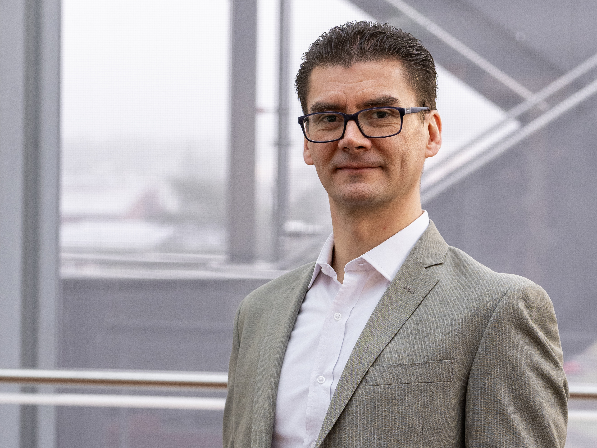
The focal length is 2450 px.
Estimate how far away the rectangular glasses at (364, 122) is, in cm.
306.6
